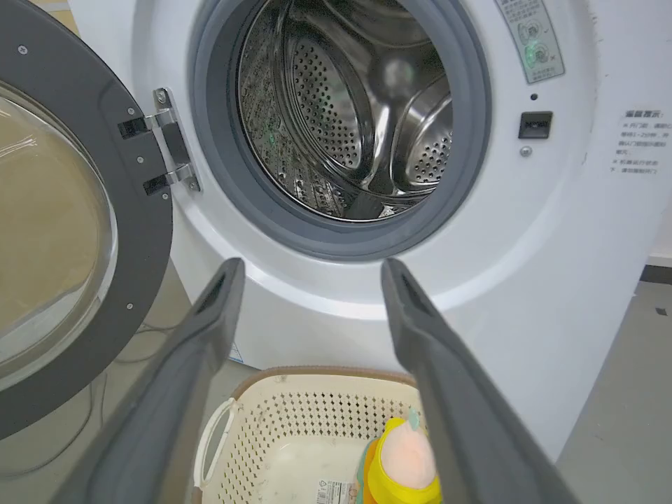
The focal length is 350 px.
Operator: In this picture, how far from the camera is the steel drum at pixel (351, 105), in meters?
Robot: 0.705 meters
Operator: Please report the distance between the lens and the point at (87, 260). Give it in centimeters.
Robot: 38.0 centimeters
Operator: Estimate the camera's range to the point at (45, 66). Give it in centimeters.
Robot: 29.7 centimeters
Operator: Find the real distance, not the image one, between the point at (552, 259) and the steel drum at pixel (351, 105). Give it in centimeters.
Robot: 51.7 centimeters
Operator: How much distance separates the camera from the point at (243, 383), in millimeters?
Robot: 492 millimeters
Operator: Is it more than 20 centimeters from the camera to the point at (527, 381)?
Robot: Yes
